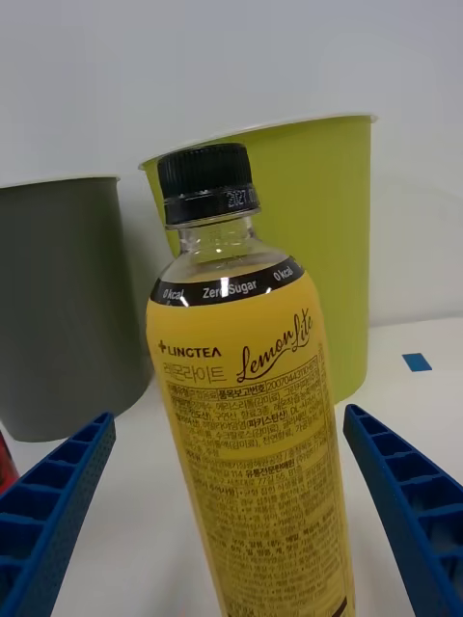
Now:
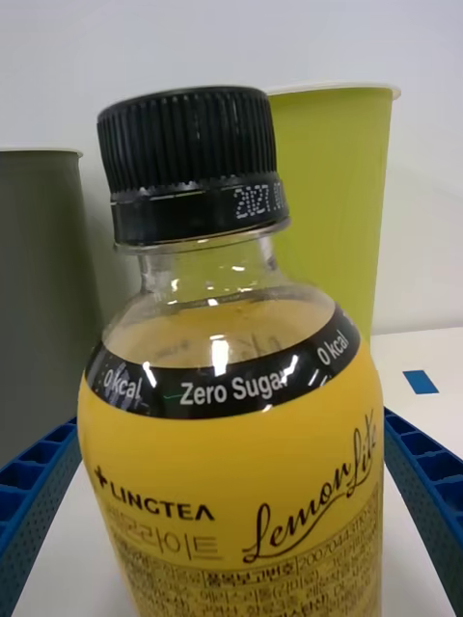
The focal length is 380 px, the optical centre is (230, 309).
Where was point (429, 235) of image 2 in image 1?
[423, 234]
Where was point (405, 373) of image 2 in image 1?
[404, 356]
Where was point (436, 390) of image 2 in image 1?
[430, 368]
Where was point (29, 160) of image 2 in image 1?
[82, 184]
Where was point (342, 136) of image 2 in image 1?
[330, 155]
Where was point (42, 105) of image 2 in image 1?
[83, 137]
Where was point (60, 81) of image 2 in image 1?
[98, 117]
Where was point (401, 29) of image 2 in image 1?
[385, 59]
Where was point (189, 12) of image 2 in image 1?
[204, 55]
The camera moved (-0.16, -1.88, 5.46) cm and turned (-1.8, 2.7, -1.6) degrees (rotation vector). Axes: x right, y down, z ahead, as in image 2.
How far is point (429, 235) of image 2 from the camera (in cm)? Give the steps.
Match in image 1: (423, 234)
Lens distortion: small
With the camera's turn undone = (423, 234) rotated by (1.8, -2.7, 1.6) degrees = (404, 228)
Disparity in x = 404 - 429 = -25 px
Pixels from centre = 404 - 230 = 174 px
Depth = (focal length × move right - pixels from centre × move ahead) / disparity = (380 × (-0.16) - 174 × 5.46) / (-25) = (-60.8 - 950.04) / (-25) = -1010.84 / (-25) = 40.4 cm
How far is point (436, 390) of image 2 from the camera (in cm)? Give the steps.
Match in image 1: (430, 368)
Lens distortion: small
With the camera's turn undone = (430, 368) rotated by (1.8, -2.7, 1.6) degrees = (405, 360)
Disparity in x = 405 - 436 = -31 px
Pixels from centre = 405 - 230 = 175 px
Depth = (focal length × move right - pixels from centre × move ahead) / disparity = (380 × (-0.16) - 175 × 5.46) / (-31) = (-60.8 - 955.5) / (-31) = -1016.3 / (-31) = 32.8 cm
